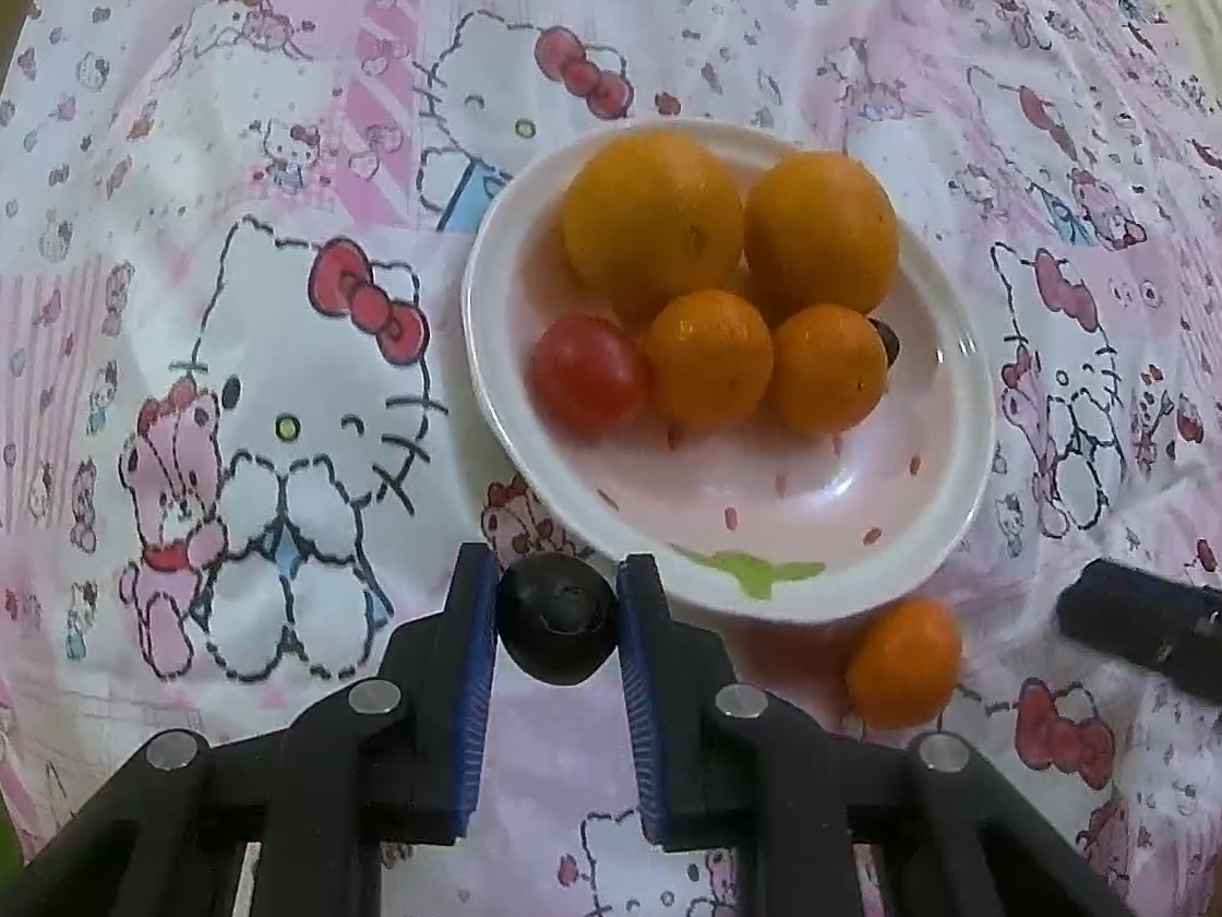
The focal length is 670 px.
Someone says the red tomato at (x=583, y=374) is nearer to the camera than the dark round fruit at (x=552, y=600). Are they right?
no
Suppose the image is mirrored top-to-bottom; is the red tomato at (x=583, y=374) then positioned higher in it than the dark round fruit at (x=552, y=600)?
no
